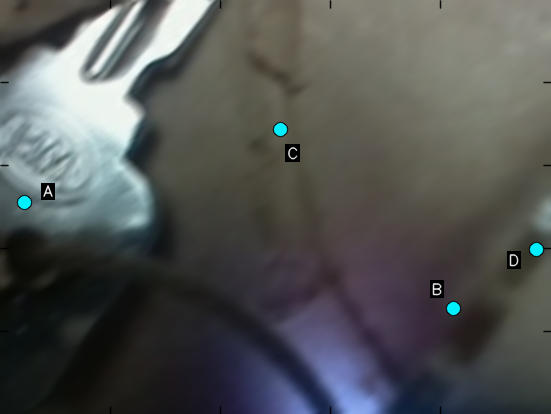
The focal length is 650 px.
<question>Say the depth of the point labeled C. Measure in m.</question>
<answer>0.055 m.</answer>
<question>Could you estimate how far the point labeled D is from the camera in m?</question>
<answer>0.053 m.</answer>
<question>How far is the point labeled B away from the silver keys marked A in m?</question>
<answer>0.039 m.</answer>
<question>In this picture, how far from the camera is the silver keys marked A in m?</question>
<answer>0.060 m.</answer>
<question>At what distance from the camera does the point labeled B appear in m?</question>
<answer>0.055 m.</answer>
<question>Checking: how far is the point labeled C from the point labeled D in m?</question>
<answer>0.024 m.</answer>
